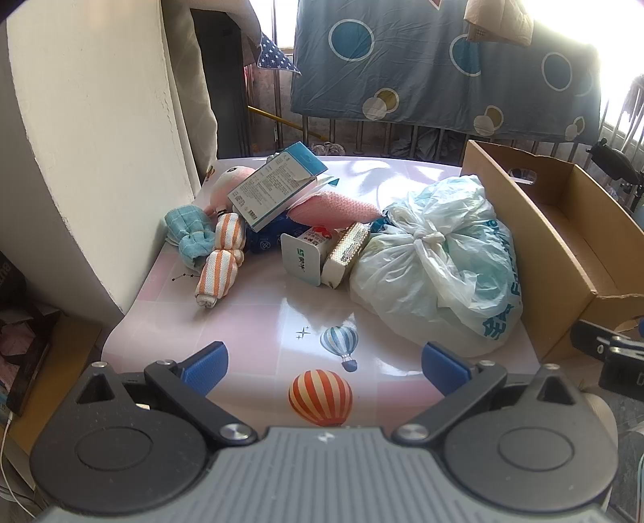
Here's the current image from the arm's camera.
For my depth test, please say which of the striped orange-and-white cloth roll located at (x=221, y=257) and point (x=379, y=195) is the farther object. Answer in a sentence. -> As for the striped orange-and-white cloth roll located at (x=221, y=257) and point (x=379, y=195), the farther away is point (x=379, y=195).
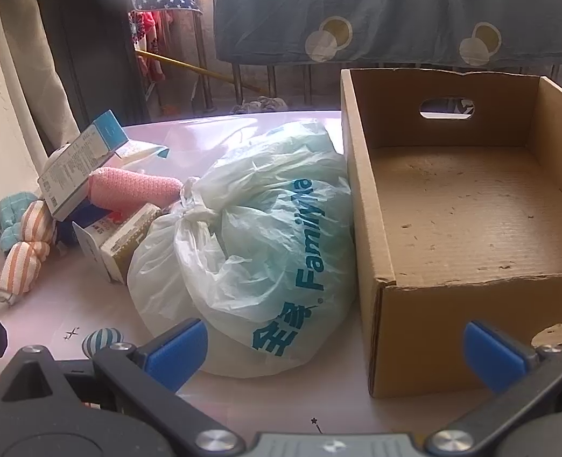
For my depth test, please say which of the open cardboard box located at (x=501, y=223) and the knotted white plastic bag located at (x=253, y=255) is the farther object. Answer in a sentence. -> As for the open cardboard box located at (x=501, y=223) and the knotted white plastic bag located at (x=253, y=255), the farther away is the open cardboard box.
